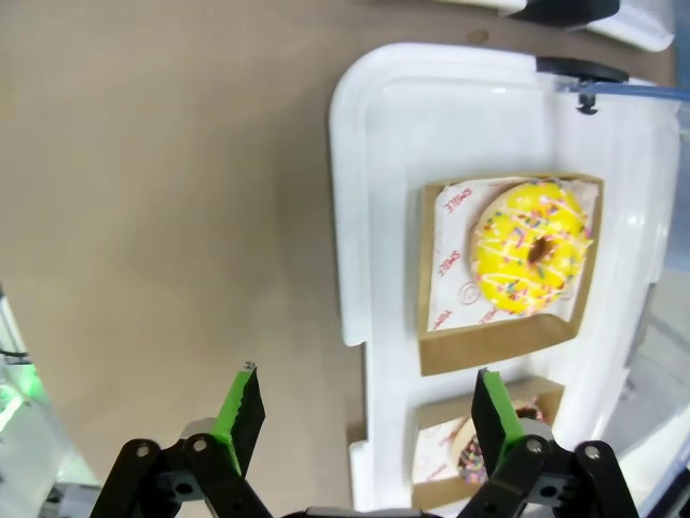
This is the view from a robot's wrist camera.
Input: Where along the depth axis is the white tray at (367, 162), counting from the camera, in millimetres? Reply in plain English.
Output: Depth: 227 mm.
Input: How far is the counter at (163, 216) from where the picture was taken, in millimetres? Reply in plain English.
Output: Maybe 219 mm.
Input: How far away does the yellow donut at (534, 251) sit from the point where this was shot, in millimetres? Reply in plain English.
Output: 252 mm, roughly.
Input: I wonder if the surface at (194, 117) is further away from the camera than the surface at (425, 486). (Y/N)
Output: N
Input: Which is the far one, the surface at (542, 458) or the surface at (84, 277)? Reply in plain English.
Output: The surface at (84, 277) is the more distant one.
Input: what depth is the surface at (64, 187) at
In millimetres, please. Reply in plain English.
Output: The depth is 197 mm.
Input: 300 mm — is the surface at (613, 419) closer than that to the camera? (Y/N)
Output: N
